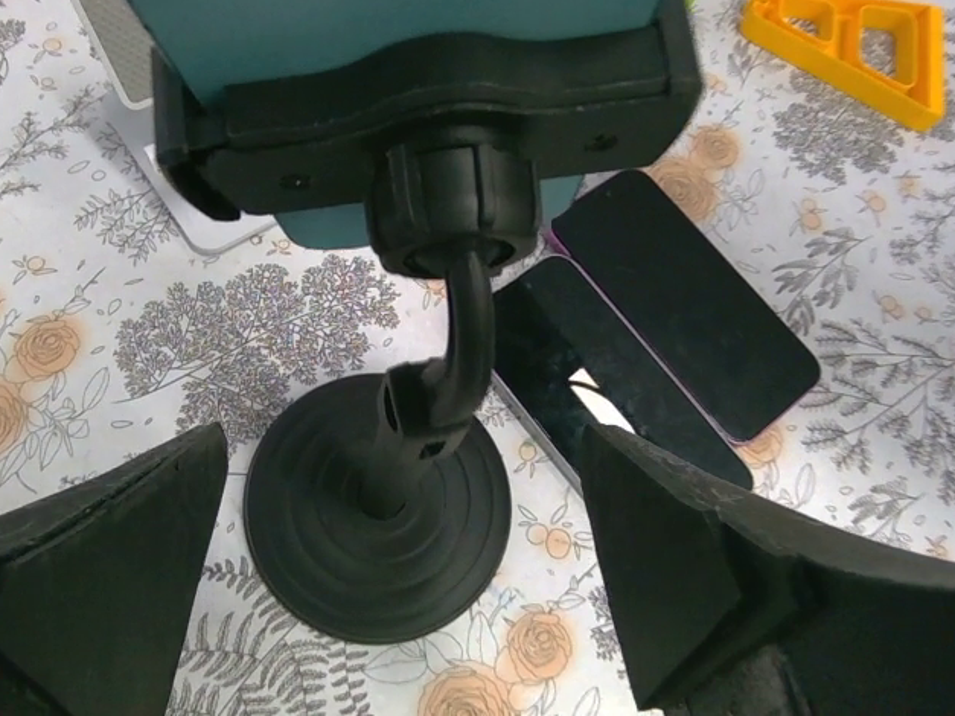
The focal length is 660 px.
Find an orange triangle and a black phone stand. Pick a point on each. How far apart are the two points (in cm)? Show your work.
Orange triangle: at (844, 28), depth: about 41.4 cm
Black phone stand: at (376, 503), depth: about 25.4 cm
Difference in the image plane: about 39.5 cm
Depth difference = 41.4 - 25.4 = 16.0 cm
Total distance = sqrt(difference in the image plane^2 + depth difference^2) = sqrt(39.5^2 + 16.0^2) = 42.6 cm
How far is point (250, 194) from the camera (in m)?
0.110
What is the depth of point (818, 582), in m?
0.063
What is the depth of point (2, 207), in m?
0.314
